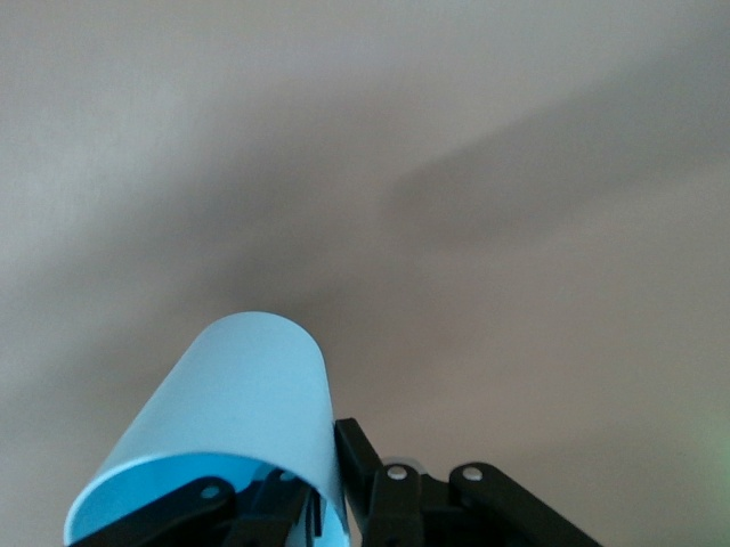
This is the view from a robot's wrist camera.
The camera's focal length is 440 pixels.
Q1. Given 26 centimetres, is the spot at pixel [193, 439] nearer the camera than that?
A1. Yep

Q2. Identify the one closer to the camera: the held cup near [228, 411] or the spot at pixel [65, 218].
A2. held cup near [228, 411]

Q3. The spot at pixel [95, 48] — depth (cm)?
A3. 25.0

Q4. How far into the scene is the spot at pixel [17, 203], counting from the camera (cm)?
A4. 29.6

Q5. How far does the spot at pixel [405, 255] lie from the point of view of this shot (cm)?
A5. 30.8

